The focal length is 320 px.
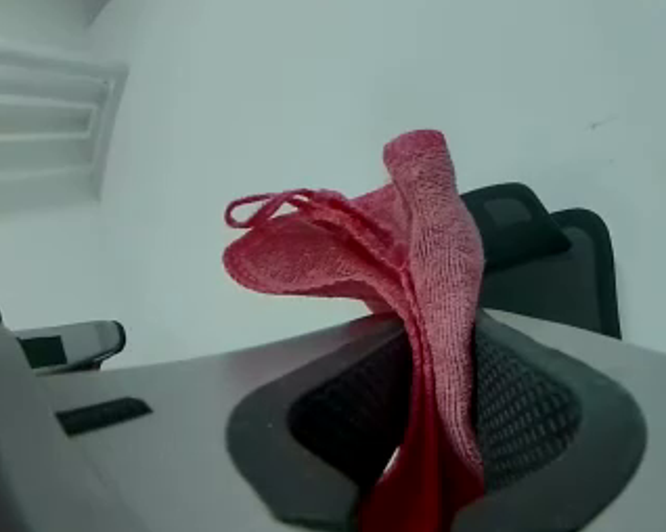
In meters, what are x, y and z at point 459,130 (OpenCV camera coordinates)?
(0.294, -0.316, 0.667)

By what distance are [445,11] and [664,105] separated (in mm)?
616

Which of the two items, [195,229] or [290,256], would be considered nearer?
[290,256]

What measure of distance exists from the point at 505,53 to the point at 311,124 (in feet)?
1.879

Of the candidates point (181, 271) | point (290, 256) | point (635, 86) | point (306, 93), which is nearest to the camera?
point (290, 256)

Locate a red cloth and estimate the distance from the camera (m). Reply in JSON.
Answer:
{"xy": [409, 254], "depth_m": 0.101}

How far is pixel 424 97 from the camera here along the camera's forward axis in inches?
26.85

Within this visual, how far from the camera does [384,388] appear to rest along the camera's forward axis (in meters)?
0.102

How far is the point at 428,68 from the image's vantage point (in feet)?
2.132

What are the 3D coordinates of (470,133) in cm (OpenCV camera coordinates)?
(31.7, -30.8, 65.6)

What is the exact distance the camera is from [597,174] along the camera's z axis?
0.537 metres

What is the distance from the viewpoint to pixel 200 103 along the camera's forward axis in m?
1.067

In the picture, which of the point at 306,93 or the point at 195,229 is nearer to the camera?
the point at 306,93

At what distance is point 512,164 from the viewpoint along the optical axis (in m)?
0.632

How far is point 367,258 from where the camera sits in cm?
11.0

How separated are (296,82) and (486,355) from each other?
949 mm

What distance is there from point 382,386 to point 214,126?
1.158 meters

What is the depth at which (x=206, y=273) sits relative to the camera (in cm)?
128.7
